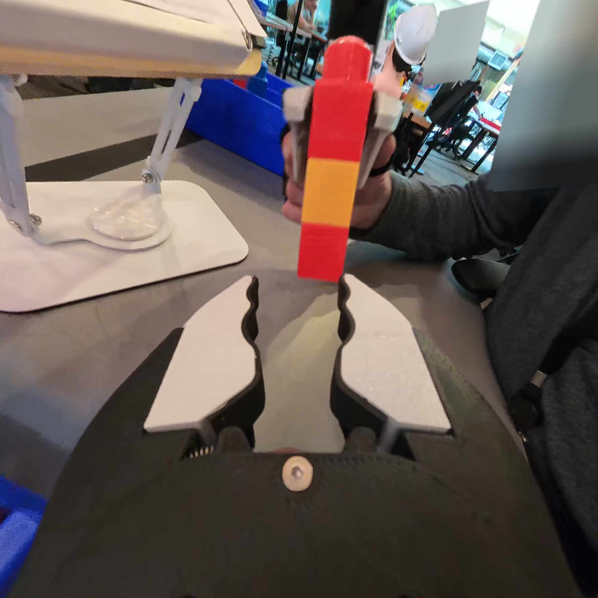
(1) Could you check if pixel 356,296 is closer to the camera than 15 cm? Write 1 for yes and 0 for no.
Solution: 1
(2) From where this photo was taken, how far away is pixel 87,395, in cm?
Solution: 17.0
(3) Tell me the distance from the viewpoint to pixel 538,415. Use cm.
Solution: 25.5
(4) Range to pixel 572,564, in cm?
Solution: 21.8
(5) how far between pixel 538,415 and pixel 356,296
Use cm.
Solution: 28.9
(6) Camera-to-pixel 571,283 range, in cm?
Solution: 24.5
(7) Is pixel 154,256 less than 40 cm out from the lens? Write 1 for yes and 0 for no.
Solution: 1
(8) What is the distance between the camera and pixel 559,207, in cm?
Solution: 28.4
